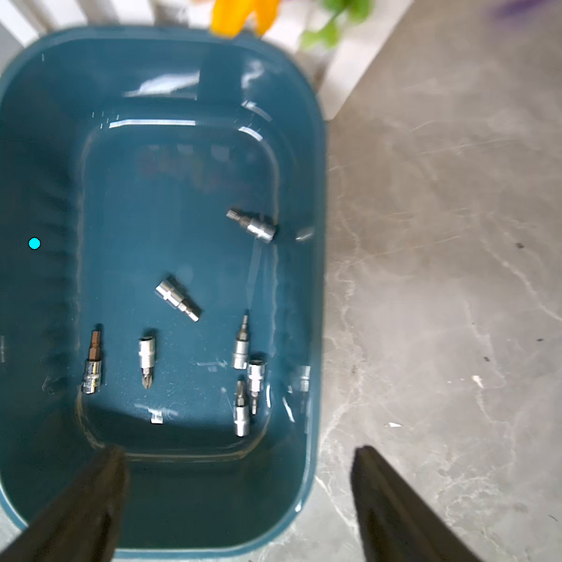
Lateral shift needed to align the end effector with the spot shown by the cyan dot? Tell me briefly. It's 11.7 centimetres to the left.
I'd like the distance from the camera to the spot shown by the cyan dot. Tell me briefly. Approximately 18.1 centimetres.
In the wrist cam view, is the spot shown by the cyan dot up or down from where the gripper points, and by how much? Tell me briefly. Jog 2.5 centimetres up.
